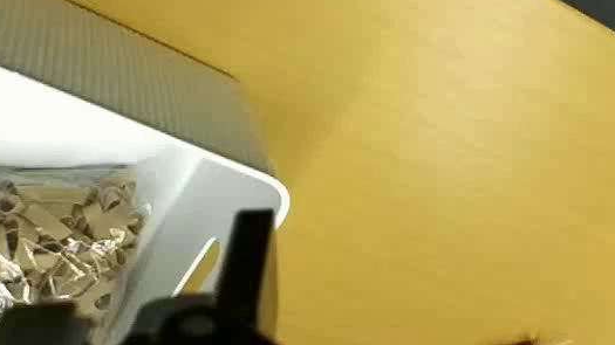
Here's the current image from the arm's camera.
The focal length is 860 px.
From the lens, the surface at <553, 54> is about 0.733 meters away.
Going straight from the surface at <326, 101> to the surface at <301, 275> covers 0.193 meters.
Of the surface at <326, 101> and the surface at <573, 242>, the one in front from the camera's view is the surface at <326, 101>.
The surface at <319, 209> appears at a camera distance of 0.787 meters.
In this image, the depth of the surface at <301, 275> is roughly 0.830 meters.
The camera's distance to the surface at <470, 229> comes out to 0.834 meters.
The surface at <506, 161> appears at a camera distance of 0.792 meters.
